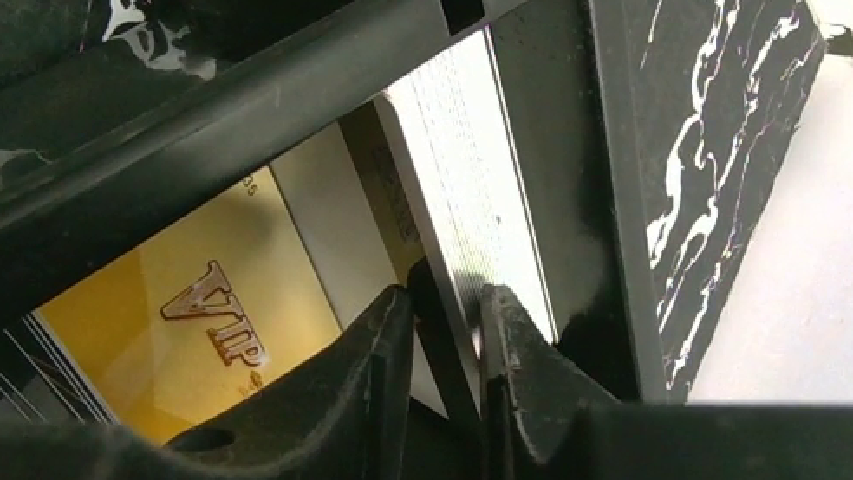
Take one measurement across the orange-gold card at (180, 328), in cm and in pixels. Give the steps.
Physical size ≈ 4.8 cm
Opposite edges: (92, 383), (304, 252)
Apparent size = √((304 − 92)² + (383 − 252)²) = 249 px
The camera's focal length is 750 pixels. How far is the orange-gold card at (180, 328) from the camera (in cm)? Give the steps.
Distance = focal length × physical size ÷ apparent size = 750 × 4.8 ÷ 249 = 14.5 cm
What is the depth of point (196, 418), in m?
0.155
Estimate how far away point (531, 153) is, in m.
0.137
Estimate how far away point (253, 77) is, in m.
0.080
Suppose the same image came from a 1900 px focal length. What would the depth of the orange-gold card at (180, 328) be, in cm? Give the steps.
Distance = focal length × physical size ÷ apparent size = 1900 × 4.8 ÷ 249 = 36.6 cm
